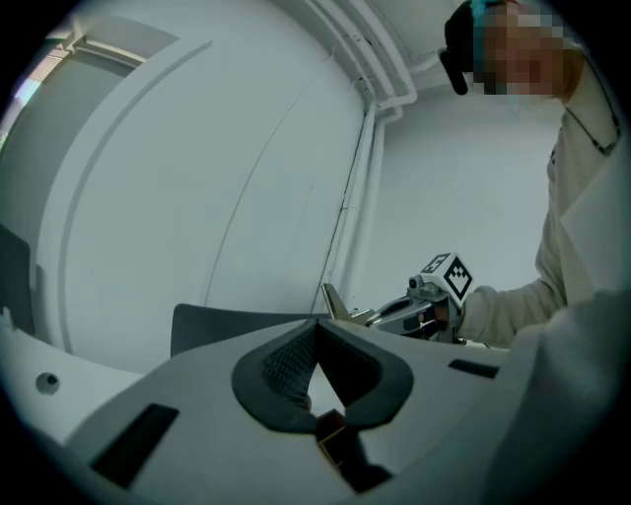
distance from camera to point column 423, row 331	0.19 m
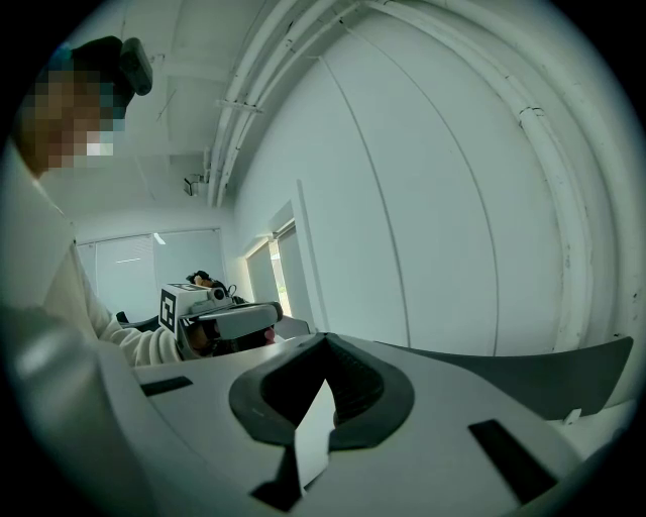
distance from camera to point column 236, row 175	2.12 m
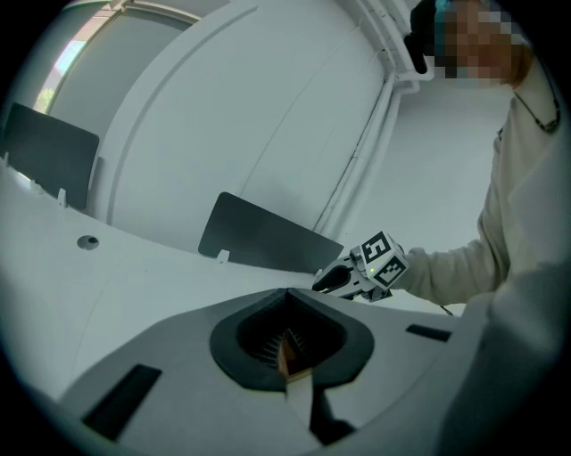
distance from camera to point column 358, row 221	0.99 m
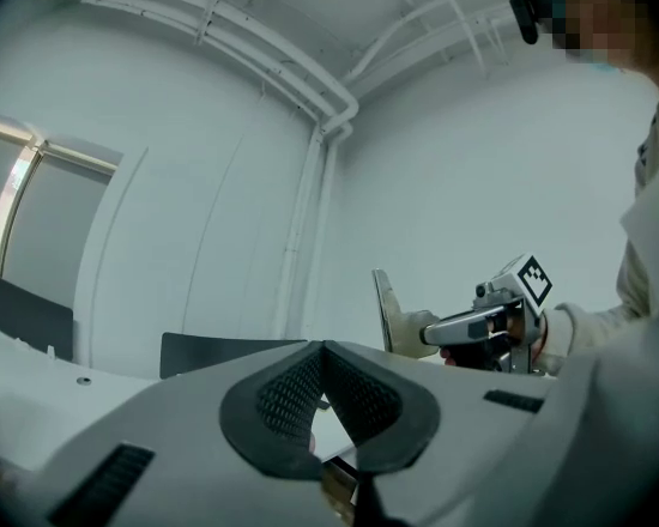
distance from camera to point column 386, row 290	0.22 m
